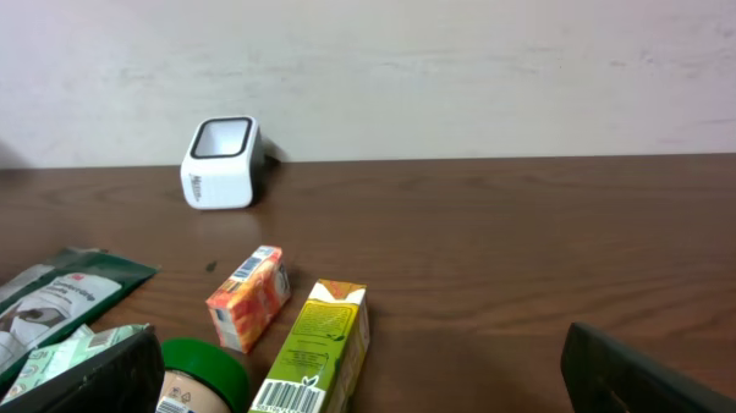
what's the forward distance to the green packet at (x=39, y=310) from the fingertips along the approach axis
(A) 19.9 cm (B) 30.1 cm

A

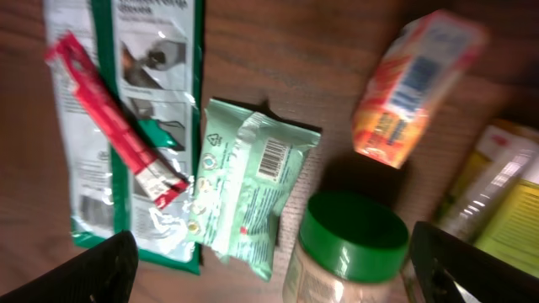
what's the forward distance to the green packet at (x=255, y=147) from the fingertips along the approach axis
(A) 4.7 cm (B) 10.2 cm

B

